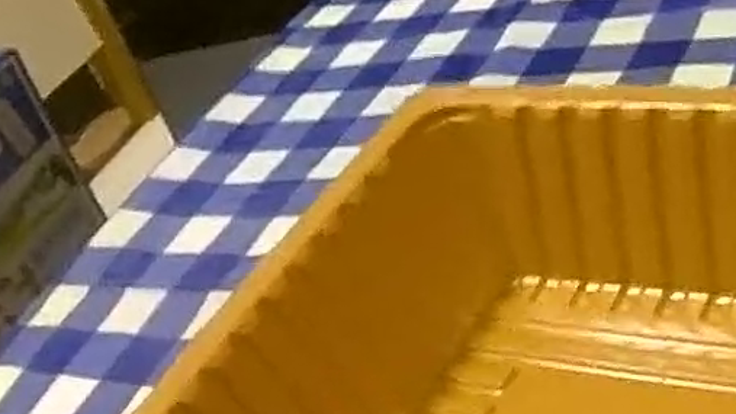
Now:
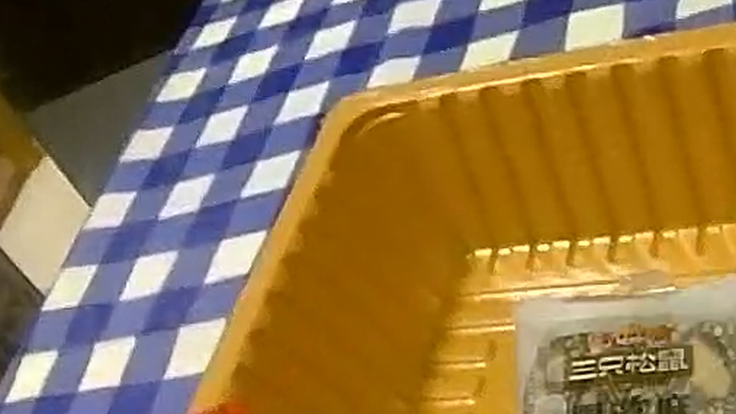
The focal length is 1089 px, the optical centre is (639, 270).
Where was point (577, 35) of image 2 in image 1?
[678, 82]
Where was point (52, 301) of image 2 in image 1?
[99, 238]
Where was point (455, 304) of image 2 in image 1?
[487, 325]
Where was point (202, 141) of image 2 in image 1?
[287, 117]
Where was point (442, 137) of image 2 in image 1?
[510, 150]
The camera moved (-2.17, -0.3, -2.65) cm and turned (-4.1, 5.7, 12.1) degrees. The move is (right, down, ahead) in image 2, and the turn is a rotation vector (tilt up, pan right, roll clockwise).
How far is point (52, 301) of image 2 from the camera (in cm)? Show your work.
Match in image 1: (99, 238)
Lens distortion: too large to triangulate
Estimated depth ≈ 49.7 cm
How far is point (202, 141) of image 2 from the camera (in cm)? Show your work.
Match in image 1: (287, 117)
Lens distortion: too large to triangulate
Estimated depth ≈ 55.5 cm
